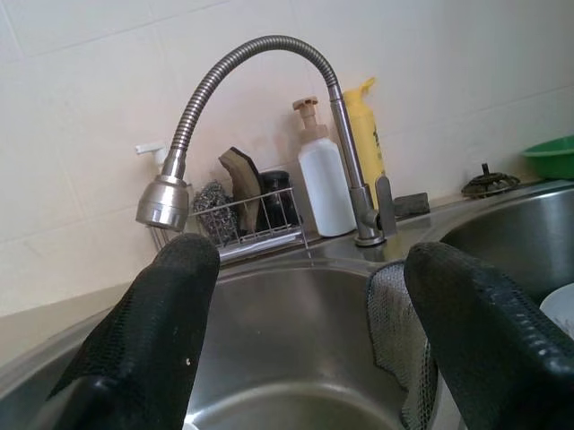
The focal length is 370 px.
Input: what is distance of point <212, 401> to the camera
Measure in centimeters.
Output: Maybe 45.2 centimeters.
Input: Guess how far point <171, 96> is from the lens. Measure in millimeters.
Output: Close to 527 millimeters.
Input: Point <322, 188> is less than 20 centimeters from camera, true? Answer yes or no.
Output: No.
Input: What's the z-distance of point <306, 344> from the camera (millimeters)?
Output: Estimated at 449 millimeters.
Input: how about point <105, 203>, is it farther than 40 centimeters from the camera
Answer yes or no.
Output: Yes.
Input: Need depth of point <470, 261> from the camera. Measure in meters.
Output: Maybe 0.079 meters.
